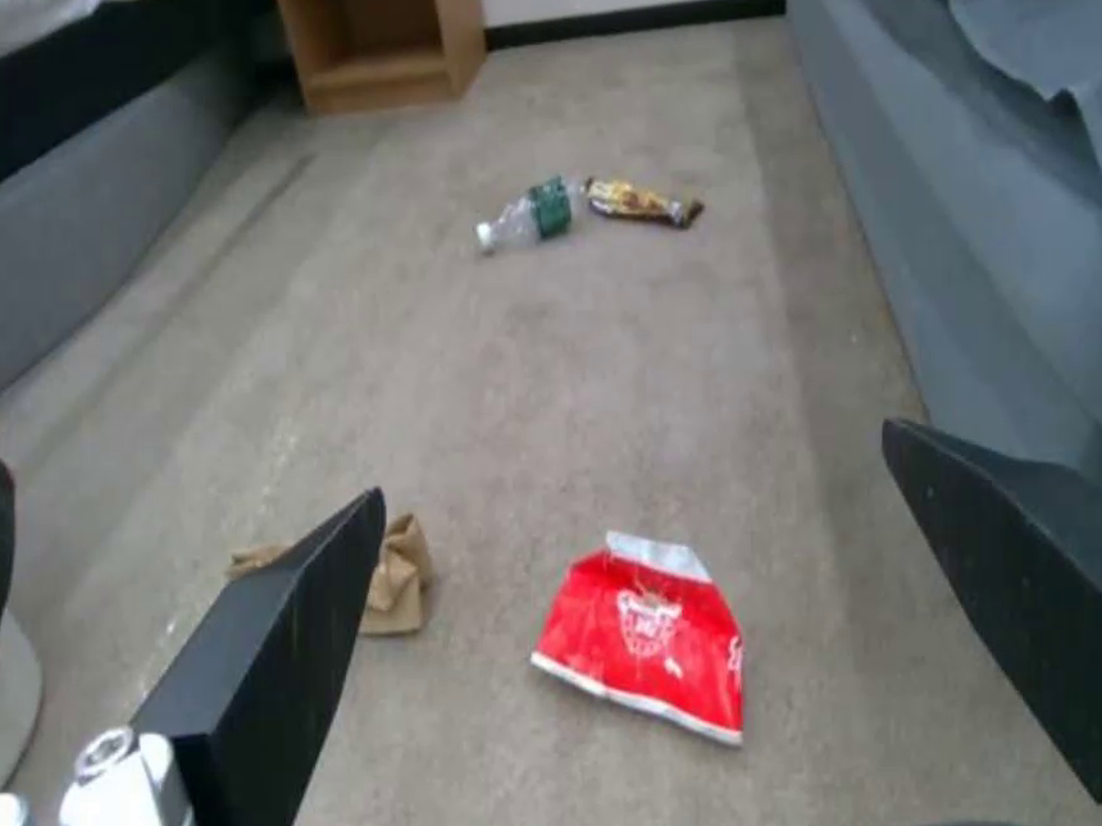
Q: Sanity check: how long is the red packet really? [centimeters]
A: 14.8 centimeters
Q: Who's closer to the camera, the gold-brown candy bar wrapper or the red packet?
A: the red packet
